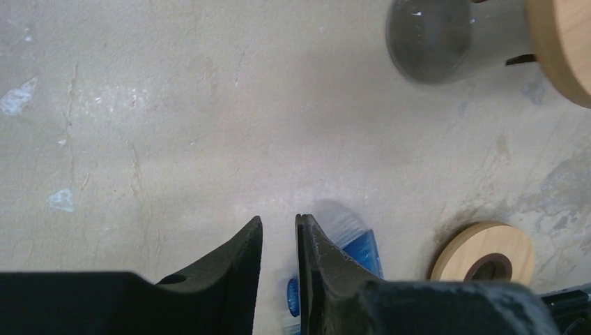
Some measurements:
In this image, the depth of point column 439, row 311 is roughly 3.1 cm.
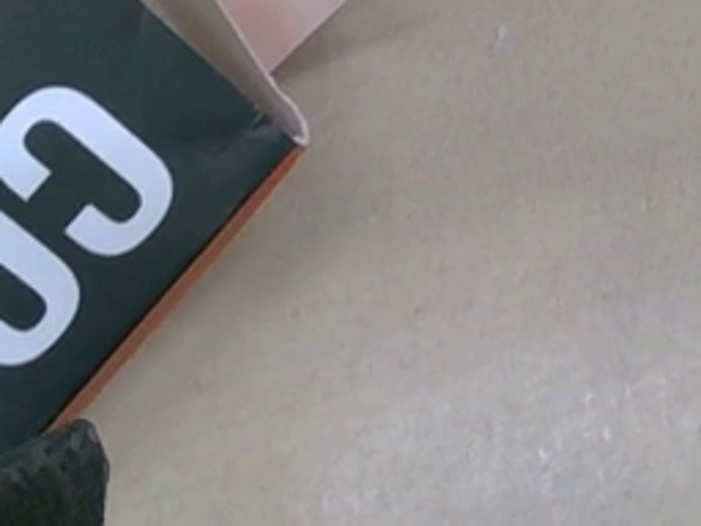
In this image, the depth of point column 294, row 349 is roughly 24.9 cm.
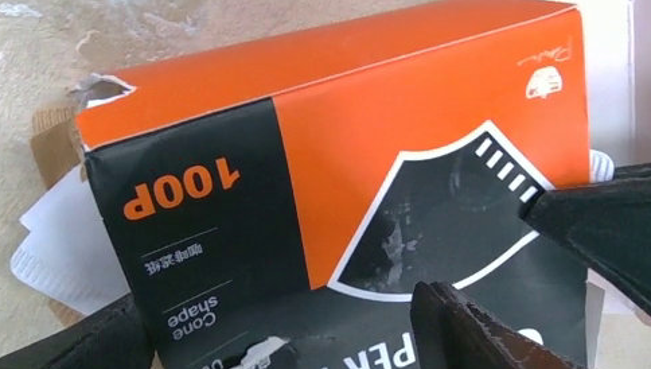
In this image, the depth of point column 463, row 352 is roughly 10.3 cm.
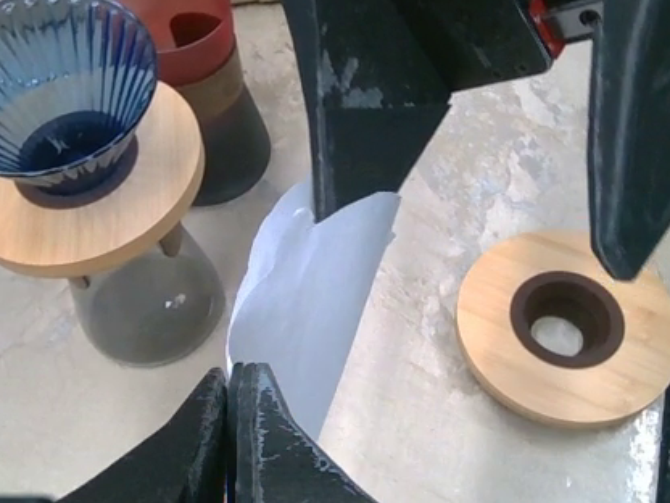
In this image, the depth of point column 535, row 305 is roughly 41.3 cm.
